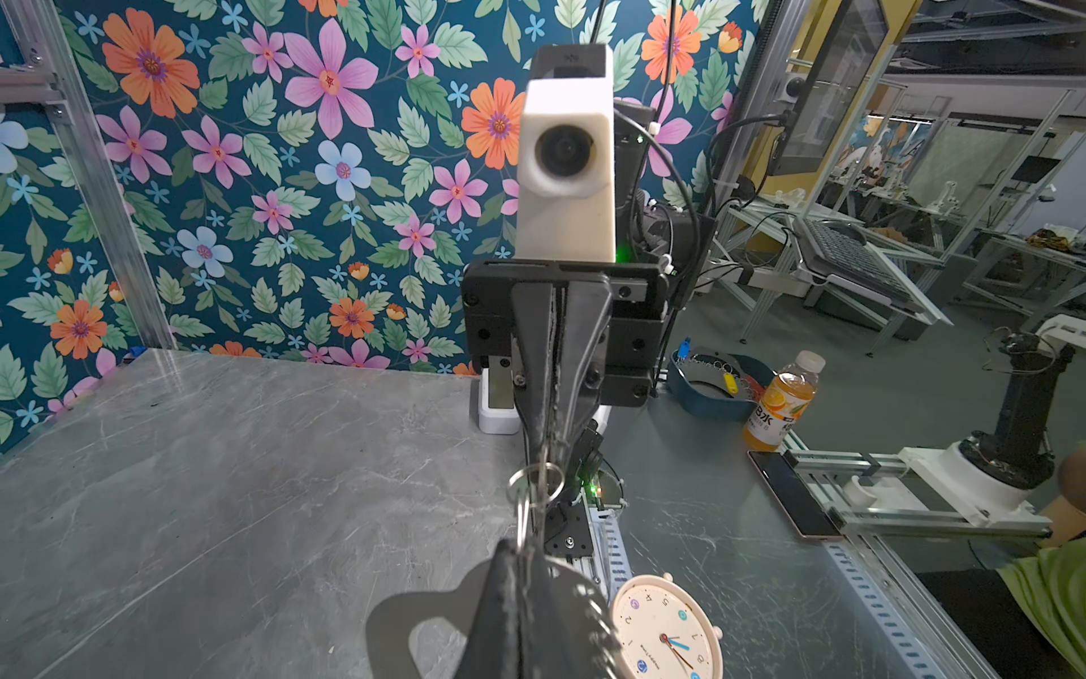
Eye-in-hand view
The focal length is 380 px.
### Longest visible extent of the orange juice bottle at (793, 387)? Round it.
Tip to tip, the orange juice bottle at (793, 387) measures about 0.21m.

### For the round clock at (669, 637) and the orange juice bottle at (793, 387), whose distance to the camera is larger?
Depth comparison of the round clock at (669, 637) and the orange juice bottle at (793, 387): the farther is the orange juice bottle.

